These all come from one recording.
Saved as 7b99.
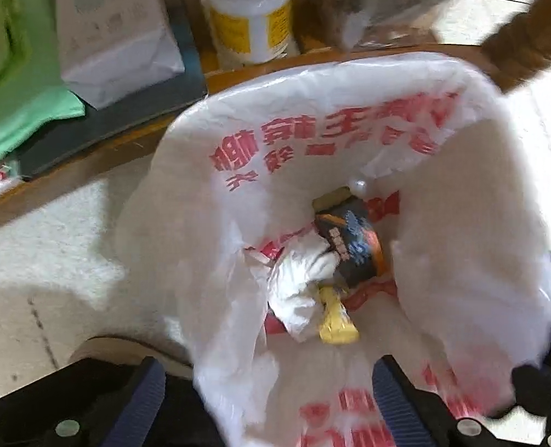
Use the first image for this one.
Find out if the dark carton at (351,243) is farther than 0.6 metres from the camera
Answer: no
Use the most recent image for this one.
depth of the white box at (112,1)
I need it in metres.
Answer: 0.15
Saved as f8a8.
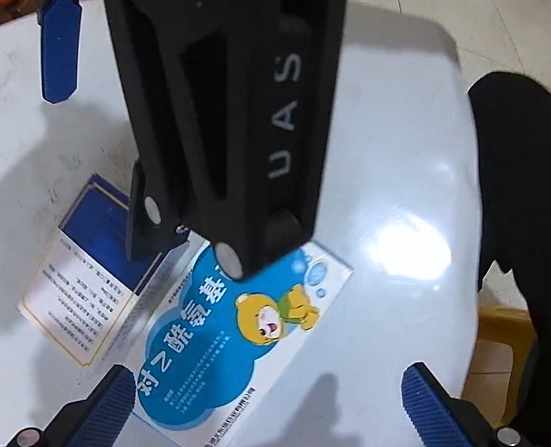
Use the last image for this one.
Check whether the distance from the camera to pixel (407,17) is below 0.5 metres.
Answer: yes
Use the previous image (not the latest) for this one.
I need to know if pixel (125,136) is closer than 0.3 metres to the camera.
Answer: yes
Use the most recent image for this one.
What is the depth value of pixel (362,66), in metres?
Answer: 0.20
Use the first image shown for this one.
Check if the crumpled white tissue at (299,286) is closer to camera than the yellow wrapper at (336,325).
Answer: no
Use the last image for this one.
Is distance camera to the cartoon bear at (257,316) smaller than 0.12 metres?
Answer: no
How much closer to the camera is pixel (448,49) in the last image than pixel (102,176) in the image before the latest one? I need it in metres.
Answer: 0.17
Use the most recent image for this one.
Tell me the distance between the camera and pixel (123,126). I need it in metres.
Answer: 0.19
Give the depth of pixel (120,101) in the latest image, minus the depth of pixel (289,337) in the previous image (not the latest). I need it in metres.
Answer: -0.13
